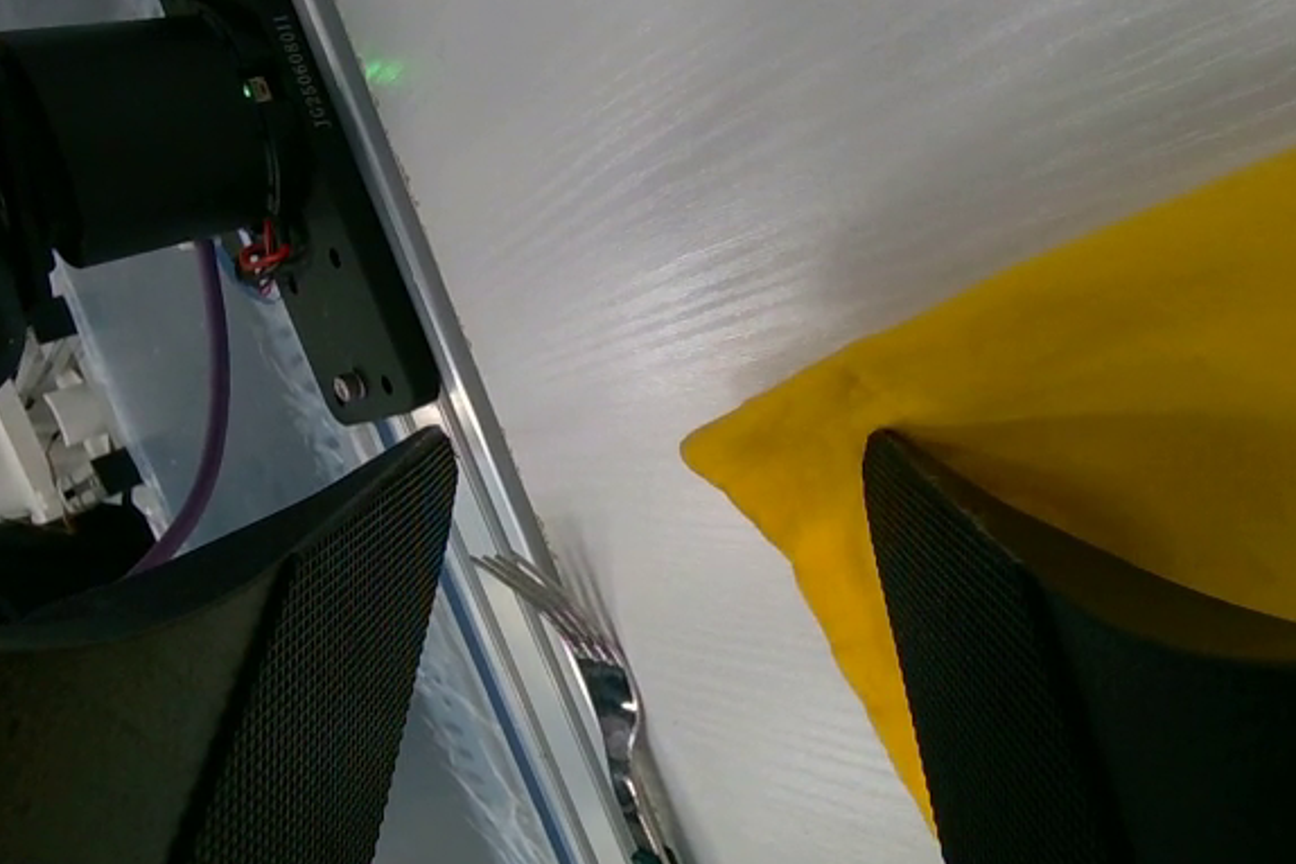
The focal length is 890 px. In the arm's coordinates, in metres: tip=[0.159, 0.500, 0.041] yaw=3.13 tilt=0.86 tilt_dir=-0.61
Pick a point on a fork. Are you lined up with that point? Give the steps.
Fork: at (590, 662)
Going straight down, the gripper lands at: (730, 399)
Gap right in the picture ≈ -0.054 m
Gap up in the picture ≈ -0.109 m
Picture right, in the arm's axes = (cos(yaw), sin(yaw)) = (cos(3.13), sin(3.13)) = (-1.000, 0.012)
Picture up, in the arm's axes = (-sin(yaw), cos(yaw)) = (-0.012, -1.000)
Move = gap right × picture right + gap up × picture up = -0.054 × (-1.000, 0.012) + (-0.109) × (-0.012, -1.000) = (0.055, 0.108) m
New position = tip + move = (0.159, 0.500) + (0.055, 0.108) = (0.214, 0.608) m
Length of the move = √(0.055² + 0.108²) = 0.121 m
Lined up (within 0.02 m)? 0.121 ≥ 0.02, so no
